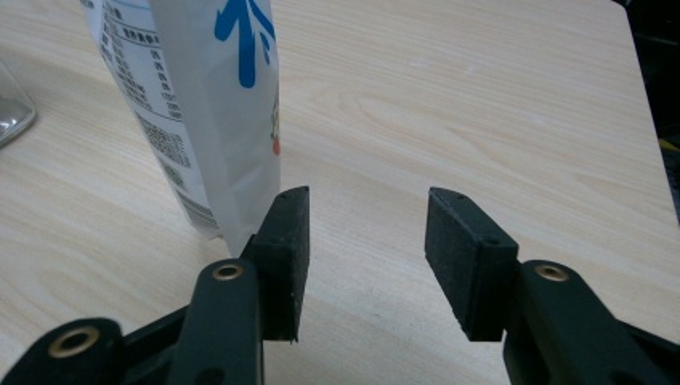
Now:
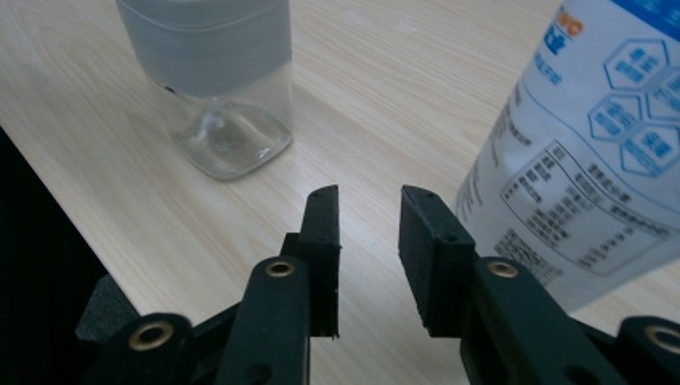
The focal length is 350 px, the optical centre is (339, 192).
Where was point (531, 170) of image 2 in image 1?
[104, 35]
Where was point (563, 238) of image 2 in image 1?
[144, 93]
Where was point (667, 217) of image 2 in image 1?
[146, 17]
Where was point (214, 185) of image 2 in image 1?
out of view
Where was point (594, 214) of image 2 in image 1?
[126, 48]
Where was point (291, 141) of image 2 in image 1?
[35, 121]
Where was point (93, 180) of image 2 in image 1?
out of view
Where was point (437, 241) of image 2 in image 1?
on the gripper
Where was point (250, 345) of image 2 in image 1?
on the gripper
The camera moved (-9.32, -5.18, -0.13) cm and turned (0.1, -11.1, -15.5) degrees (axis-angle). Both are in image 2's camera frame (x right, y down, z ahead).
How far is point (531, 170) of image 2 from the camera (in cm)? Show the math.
Match in image 1: (104, 35)
Lens distortion: small
Corrected for the turn = (104, 35) rotated by (-0.1, 11.1, 15.5) degrees = (235, 6)
Disparity in x = 235 − 531 = -296 px
Pixels from centre = 235 − 339 = -104 px
Depth = (focal length × move right − pixels from centre × move ahead) ÷ disparity = (350 × (-9.32) − (-104) × (-0.13)) ÷ (-296) = (-3262 − 13.52) ÷ (-296) = -3275.52 ÷ (-296) = 11.1 cm
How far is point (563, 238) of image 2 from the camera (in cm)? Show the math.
Match in image 1: (144, 93)
Lens distortion: small
Corrected for the turn = (144, 93) rotated by (-0.1, 11.1, 15.5) degrees = (254, 65)
Disparity in x = 254 − 563 = -309 px
Pixels from centre = 254 − 339 = -85 px
Depth = (focal length × move right − pixels from centre × move ahead) ÷ disparity = (350 × (-9.32) − (-85) × (-0.13)) ÷ (-309) = (-3262 − 11.05) ÷ (-309) = -3273.05 ÷ (-309) = 10.6 cm
